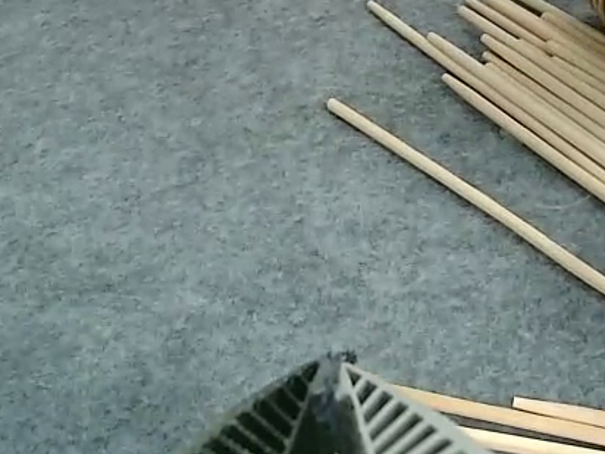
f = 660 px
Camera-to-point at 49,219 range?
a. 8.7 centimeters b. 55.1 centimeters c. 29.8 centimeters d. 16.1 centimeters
c
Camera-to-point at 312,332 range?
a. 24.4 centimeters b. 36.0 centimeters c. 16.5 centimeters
a
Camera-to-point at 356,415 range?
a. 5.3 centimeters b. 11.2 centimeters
b
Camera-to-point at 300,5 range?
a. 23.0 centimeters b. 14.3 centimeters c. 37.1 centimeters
c
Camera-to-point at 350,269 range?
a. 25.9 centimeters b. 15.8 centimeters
a
